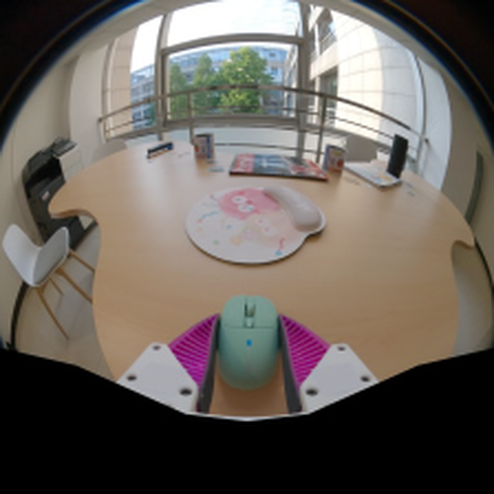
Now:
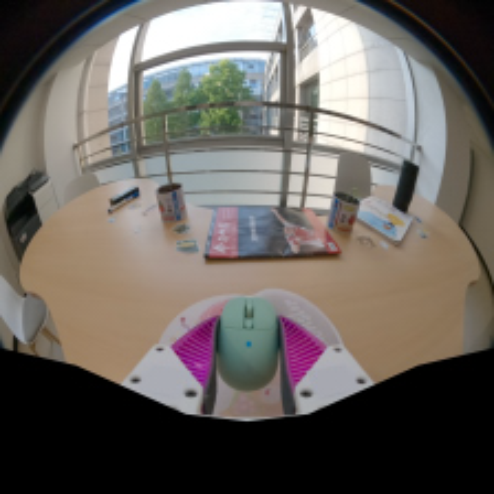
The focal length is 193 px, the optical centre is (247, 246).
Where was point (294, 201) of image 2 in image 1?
hidden
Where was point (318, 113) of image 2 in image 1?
[331, 99]
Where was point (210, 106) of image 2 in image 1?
[232, 88]
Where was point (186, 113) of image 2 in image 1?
[210, 93]
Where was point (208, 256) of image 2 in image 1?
[231, 173]
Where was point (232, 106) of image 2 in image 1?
[253, 90]
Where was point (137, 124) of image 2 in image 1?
[163, 101]
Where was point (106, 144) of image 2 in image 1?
[130, 118]
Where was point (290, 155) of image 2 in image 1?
[304, 134]
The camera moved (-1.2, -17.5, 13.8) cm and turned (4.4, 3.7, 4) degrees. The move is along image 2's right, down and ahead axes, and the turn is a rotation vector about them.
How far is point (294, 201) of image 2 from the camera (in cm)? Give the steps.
In image 1: hidden, so can't triangulate
Depth: about 189.7 cm
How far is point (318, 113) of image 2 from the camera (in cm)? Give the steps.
In image 1: (331, 99)
Lens distortion: too large to triangulate
Depth: about 131.9 cm
